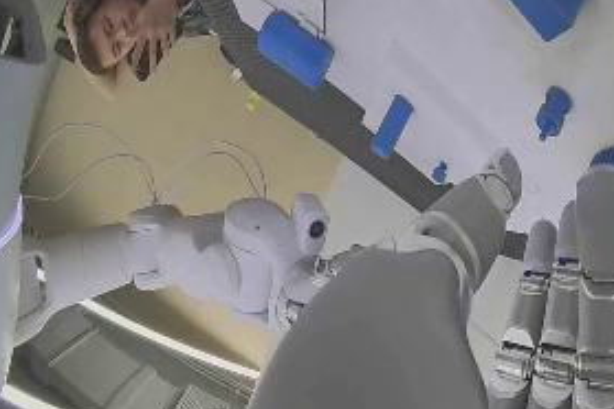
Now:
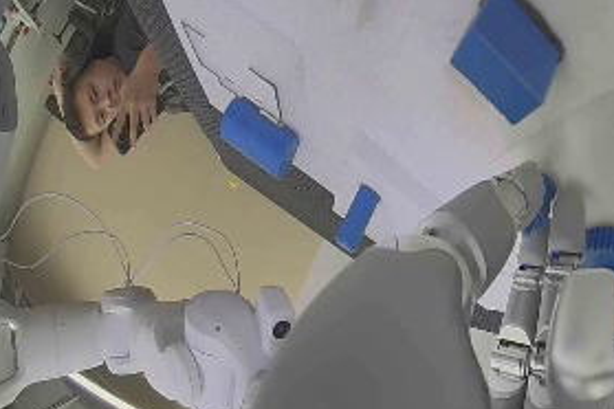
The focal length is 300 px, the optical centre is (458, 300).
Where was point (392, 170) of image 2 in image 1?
[428, 82]
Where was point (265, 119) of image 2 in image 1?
[304, 32]
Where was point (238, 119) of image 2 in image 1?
[276, 32]
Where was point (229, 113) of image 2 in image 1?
[267, 26]
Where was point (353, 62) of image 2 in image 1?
out of view
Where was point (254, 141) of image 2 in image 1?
[292, 53]
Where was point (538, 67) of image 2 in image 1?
out of view
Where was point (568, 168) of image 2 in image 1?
[590, 86]
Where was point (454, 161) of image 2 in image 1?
[489, 75]
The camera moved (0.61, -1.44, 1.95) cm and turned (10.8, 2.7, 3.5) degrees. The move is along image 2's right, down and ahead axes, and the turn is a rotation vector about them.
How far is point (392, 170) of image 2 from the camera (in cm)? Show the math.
Match in image 1: (428, 82)
Lens distortion: too large to triangulate
Estimated depth: about 16.7 cm
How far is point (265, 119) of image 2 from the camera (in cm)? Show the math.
Match in image 1: (304, 32)
Lens distortion: too large to triangulate
Estimated depth: about 18.3 cm
